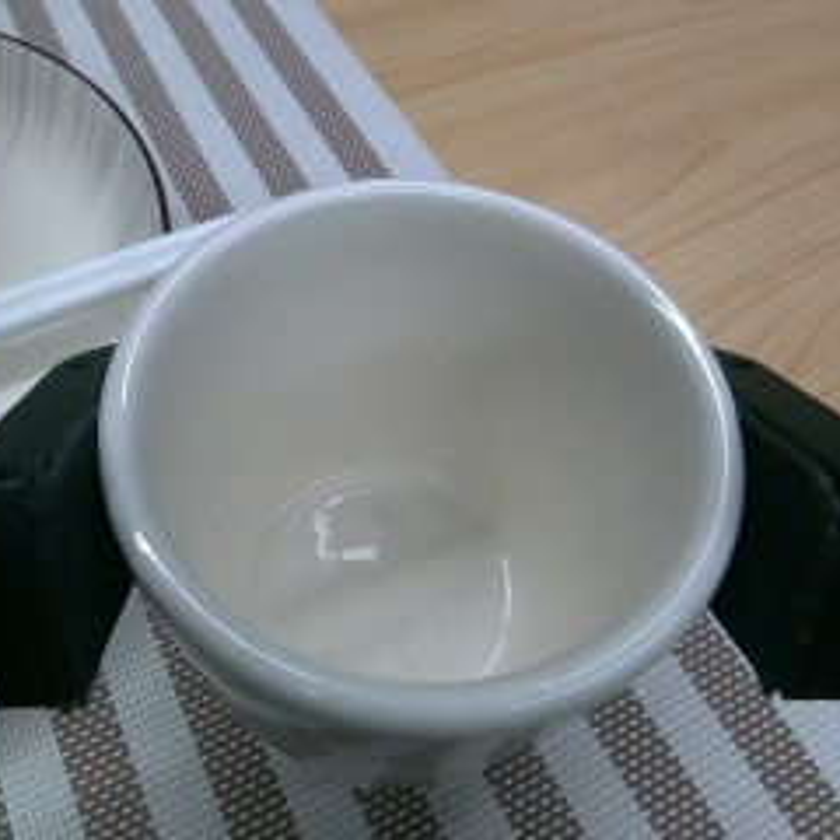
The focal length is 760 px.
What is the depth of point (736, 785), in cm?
13.9
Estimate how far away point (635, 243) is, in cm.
20.6
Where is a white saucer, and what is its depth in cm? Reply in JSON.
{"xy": [61, 201], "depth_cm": 19.4}
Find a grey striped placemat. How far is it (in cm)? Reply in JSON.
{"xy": [267, 117], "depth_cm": 22.9}
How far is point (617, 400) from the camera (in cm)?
9.9
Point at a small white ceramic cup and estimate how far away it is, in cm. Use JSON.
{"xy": [421, 428], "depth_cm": 12.8}
